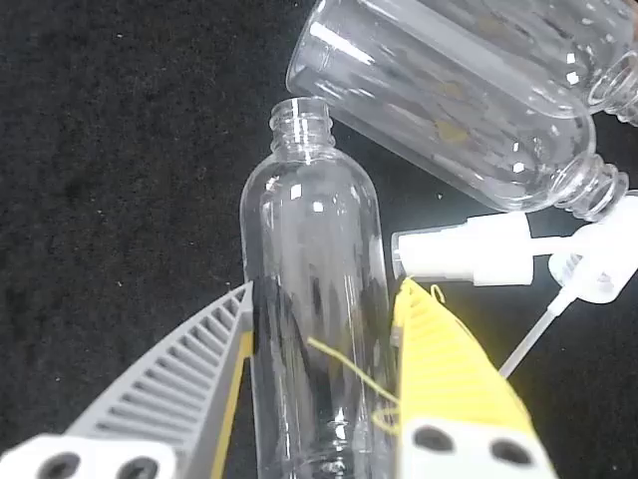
Q: Give me the range from the camera to point (20, 48). In centimeters, please. Round it. Digits only.
A: 16
Q: Give me the range from the camera to point (464, 110). In centimeters, please. Round it. Digits only.
A: 14
Q: Give me the range from the camera to point (450, 219). In centimeters, please. Round it. Digits only.
A: 17
Q: Give me the range from the camera to point (154, 94). In centimeters, please. Round it. Digits only.
A: 17
Q: Give me the range from the camera to point (72, 213). In centimeters, please. Round it. Digits only.
A: 16
Q: Give me the range from the camera to point (485, 167). In centimeters, please. Round it. Digits only.
A: 15
Q: Work out how far point (348, 403) is from the camera's viewpoint. In centimeters, please. Round it. Digits only.
A: 12
Q: Estimate the real-world distance between point (154, 94) and point (485, 167). In centimeters, please. Round it. Digits only.
A: 12
